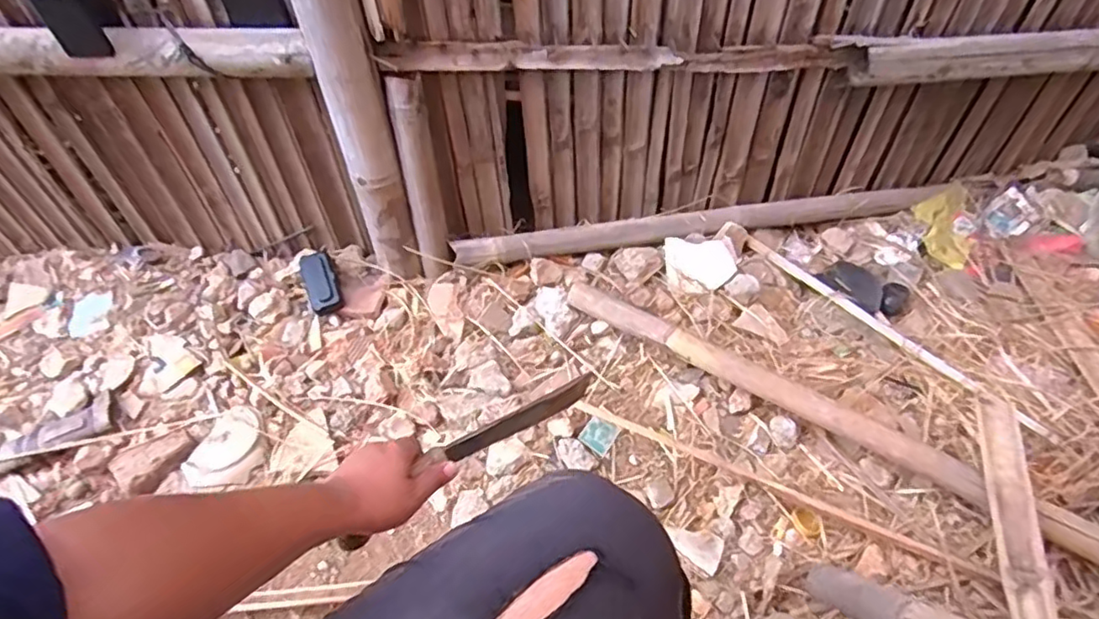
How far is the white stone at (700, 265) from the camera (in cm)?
102.1
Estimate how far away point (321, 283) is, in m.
0.994
